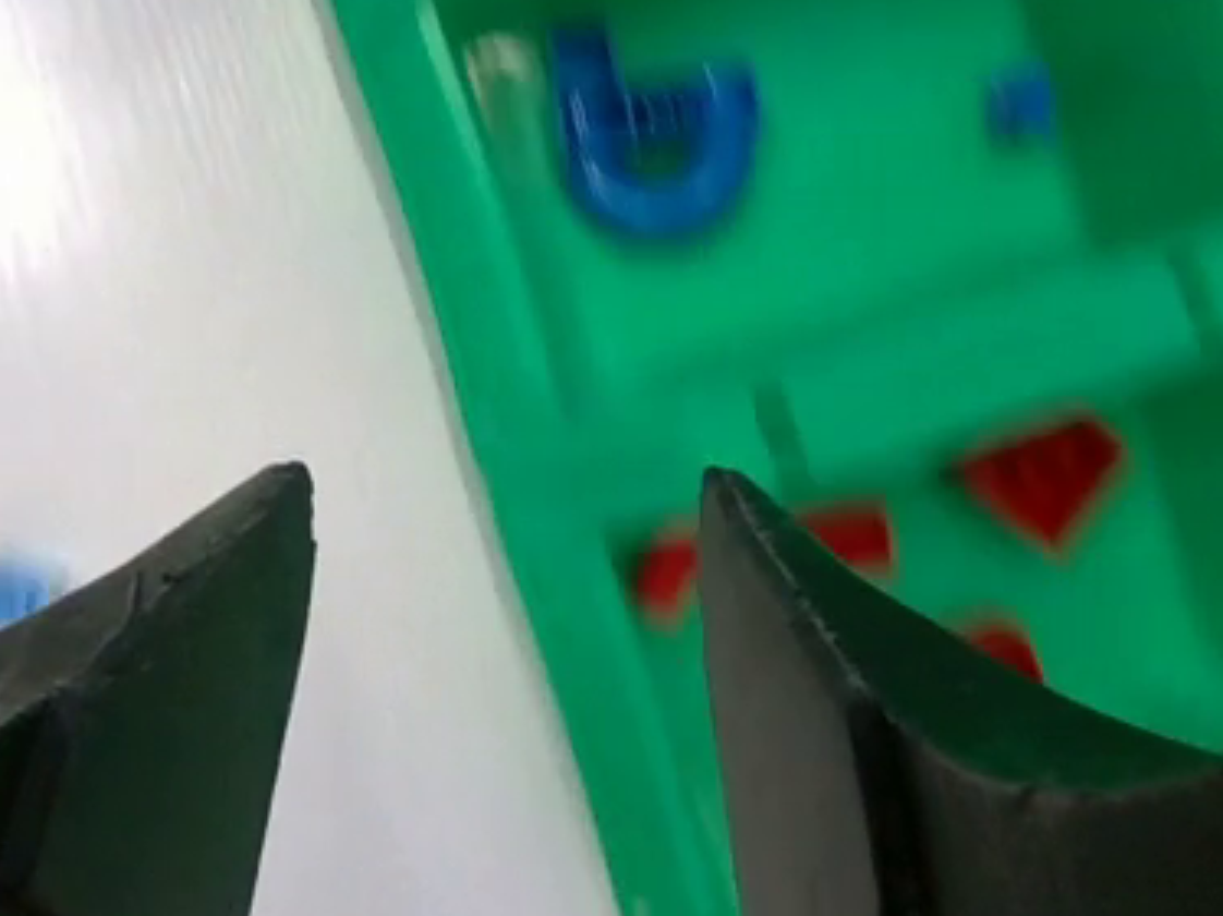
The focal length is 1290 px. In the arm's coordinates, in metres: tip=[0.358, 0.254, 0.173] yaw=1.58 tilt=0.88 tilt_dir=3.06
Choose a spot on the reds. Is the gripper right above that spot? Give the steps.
Reds: pixel (1038, 479)
Spot straight below the gripper: (466, 420)
Offset right in the picture: about 0.136 m
Offset up in the picture: about -0.016 m
Picture right, in the arm's axes = (cos(yaw), sin(yaw)) = (cos(1.58), sin(1.58)) = (-0.009, 1.000)
Picture up, in the arm's axes = (-sin(yaw), cos(yaw)) = (-1.000, -0.009)
Move = offset right * picture right + offset up * picture up = 0.136 * (-0.009, 1.000) + (-0.016) * (-1.000, -0.009) = (0.015, 0.136) m
Goal = tip + move = (0.358, 0.254) + (0.015, 0.136) = (0.373, 0.390) m
Distance to move = sqrt(0.015^2 + 0.136^2) = 0.137 m
Lined up (within 0.02 m)? 0.137 >= 0.02, so no
